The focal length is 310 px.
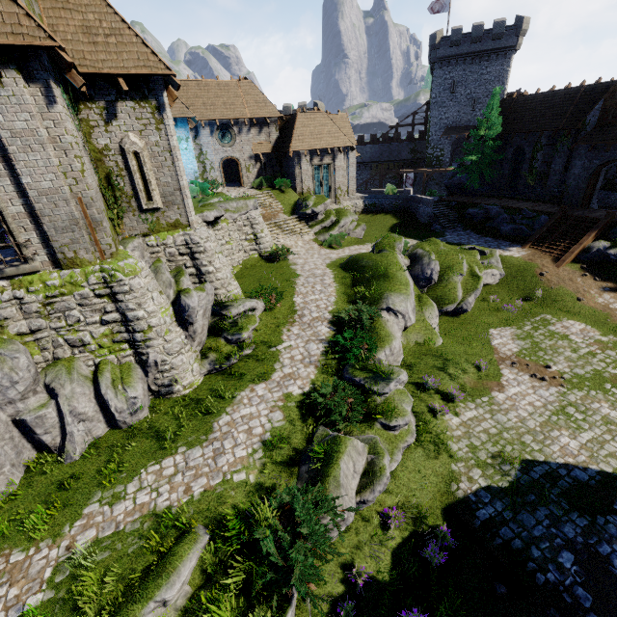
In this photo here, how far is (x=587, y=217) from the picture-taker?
23.0 m

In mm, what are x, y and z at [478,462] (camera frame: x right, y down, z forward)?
(5977, 5401, 10836)

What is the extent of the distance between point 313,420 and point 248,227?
596 inches

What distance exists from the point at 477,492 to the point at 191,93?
3424 cm

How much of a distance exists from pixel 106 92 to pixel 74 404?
10895mm

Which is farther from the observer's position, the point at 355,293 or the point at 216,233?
the point at 216,233

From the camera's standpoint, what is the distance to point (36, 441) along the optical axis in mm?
9664

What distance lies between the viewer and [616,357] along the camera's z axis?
15156mm

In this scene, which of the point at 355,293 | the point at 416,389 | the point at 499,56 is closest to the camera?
the point at 416,389

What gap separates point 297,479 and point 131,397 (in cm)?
609

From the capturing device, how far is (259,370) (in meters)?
12.3

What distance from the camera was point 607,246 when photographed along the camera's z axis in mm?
21109

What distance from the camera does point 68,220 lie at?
948cm

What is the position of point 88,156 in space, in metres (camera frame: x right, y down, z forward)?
(-7.76, -5.35, 10.87)

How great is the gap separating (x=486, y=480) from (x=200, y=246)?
14245 mm

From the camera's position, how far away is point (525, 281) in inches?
835

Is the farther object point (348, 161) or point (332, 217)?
point (348, 161)

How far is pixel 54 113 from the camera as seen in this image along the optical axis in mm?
8578

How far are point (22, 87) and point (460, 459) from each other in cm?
1720

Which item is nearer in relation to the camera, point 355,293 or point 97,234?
point 97,234

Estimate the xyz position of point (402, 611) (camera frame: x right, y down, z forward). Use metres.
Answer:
(2.30, 7.42, 7.55)

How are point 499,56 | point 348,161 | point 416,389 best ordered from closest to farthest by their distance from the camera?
1. point 416,389
2. point 348,161
3. point 499,56

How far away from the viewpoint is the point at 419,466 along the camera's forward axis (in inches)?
417
